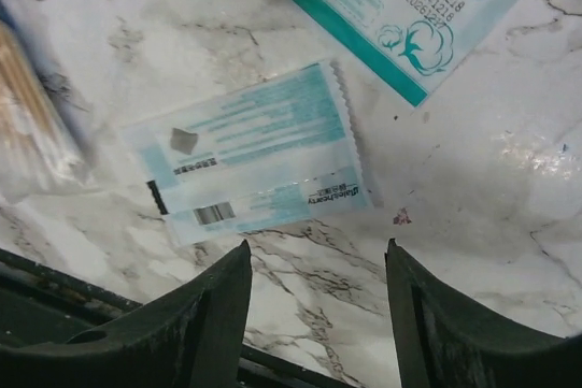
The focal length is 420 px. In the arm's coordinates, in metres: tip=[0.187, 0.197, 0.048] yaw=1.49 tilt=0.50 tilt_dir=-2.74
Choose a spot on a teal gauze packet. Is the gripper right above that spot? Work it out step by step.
Teal gauze packet: pixel (410, 4)
Where the gripper would land: (339, 214)
Offset right in the image: about 0.025 m
Offset up in the image: about 0.080 m
Image right, in the arm's axes = (cos(yaw), sin(yaw)) = (cos(1.49), sin(1.49)) = (0.081, 0.997)
Image up, in the arm's axes = (-sin(yaw), cos(yaw)) = (-0.997, 0.081)
Move = offset right * image right + offset up * image up = 0.025 * (0.081, 0.997) + 0.080 * (-0.997, 0.081) = (-0.078, 0.031) m
Target = tip + move = (0.187, 0.197) + (-0.078, 0.031) = (0.109, 0.228) m
Distance to move = sqrt((-0.078)^2 + 0.031^2) = 0.084 m
Lined up (within 0.02 m)? 0.084 >= 0.02, so no
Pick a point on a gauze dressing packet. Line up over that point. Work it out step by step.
Gauze dressing packet: pixel (259, 157)
Where the gripper would land: (339, 214)
Offset right in the image: about -0.034 m
Offset up in the image: about 0.022 m
Image right, in the arm's axes = (cos(yaw), sin(yaw)) = (cos(1.49), sin(1.49)) = (0.081, 0.997)
Image up, in the arm's axes = (-sin(yaw), cos(yaw)) = (-0.997, 0.081)
Move = offset right * image right + offset up * image up = -0.034 * (0.081, 0.997) + 0.022 * (-0.997, 0.081) = (-0.025, -0.032) m
Target = tip + move = (0.187, 0.197) + (-0.025, -0.032) = (0.162, 0.165) m
Distance to move = sqrt((-0.025)^2 + (-0.032)^2) = 0.041 m
Lined up to begin with (within 0.02 m)? 0.041 >= 0.02, so no
